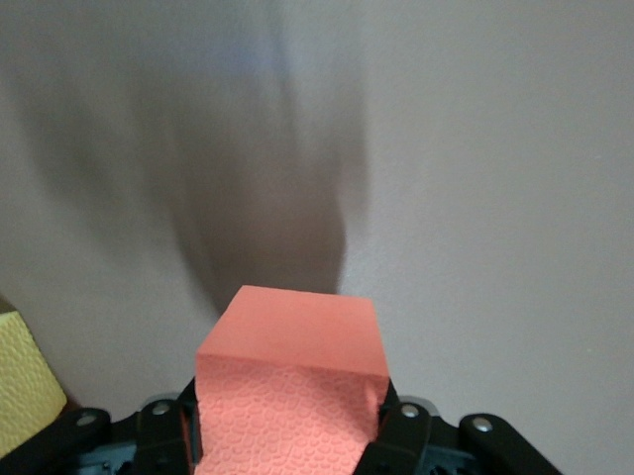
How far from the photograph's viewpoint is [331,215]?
191 mm

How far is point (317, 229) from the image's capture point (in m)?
0.19

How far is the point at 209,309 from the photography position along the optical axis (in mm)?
202

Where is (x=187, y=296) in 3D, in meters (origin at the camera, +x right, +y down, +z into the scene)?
(-0.068, 0.028, 0.197)

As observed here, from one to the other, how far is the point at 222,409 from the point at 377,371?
0.162 feet

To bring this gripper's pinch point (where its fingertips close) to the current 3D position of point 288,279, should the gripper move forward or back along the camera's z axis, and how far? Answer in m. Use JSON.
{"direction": "forward", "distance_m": 0.037}

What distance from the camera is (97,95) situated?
0.16 m

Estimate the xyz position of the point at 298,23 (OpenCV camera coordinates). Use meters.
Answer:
(-0.009, -0.091, 0.158)

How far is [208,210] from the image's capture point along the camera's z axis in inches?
7.18

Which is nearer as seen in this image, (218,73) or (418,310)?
(218,73)

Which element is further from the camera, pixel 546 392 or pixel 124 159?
pixel 546 392

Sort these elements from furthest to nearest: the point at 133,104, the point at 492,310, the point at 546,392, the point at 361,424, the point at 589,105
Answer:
the point at 546,392 → the point at 492,310 → the point at 589,105 → the point at 133,104 → the point at 361,424

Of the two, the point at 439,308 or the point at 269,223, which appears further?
the point at 439,308

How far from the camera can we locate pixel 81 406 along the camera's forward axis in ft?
0.70

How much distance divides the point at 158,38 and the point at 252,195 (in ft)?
0.24

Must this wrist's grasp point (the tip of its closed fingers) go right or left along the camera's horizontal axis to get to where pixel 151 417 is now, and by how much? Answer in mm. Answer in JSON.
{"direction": "left", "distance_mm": 38}

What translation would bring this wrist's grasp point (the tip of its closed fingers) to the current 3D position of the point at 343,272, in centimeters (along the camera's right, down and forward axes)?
(2.3, -4.6, 4.0)

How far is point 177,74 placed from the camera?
6.29 inches

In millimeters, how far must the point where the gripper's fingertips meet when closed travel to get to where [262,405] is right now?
49

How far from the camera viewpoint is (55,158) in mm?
165

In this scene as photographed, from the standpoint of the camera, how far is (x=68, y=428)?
0.332ft

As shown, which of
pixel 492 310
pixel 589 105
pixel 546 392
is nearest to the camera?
pixel 589 105

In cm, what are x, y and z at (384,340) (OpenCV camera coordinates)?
(3.8, 5.8, 22.4)

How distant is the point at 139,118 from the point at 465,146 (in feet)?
0.49

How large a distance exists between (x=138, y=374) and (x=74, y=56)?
159 millimetres

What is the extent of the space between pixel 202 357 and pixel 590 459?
326 millimetres

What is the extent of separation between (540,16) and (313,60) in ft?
0.34
